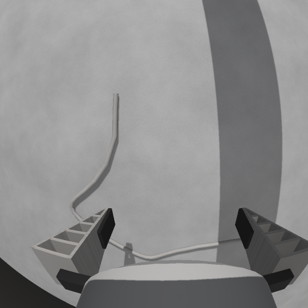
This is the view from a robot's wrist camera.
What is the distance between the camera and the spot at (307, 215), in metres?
Approx. 0.133 metres
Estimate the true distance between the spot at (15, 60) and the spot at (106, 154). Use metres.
Approx. 0.138 metres
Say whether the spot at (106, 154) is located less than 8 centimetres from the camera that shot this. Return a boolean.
False
